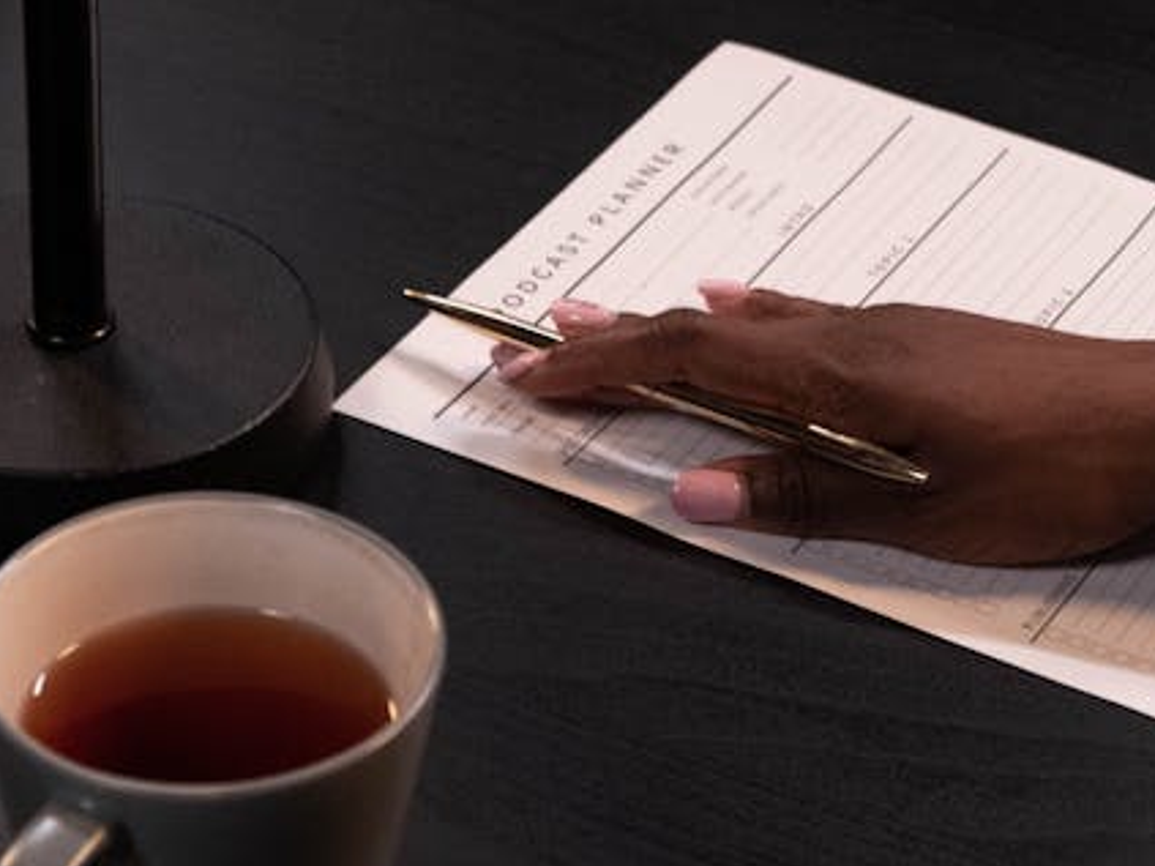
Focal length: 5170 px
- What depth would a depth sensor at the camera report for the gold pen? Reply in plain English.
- Approximately 46.8 inches.
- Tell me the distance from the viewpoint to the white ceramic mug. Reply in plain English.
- Roughly 38.0 inches from the viewpoint.
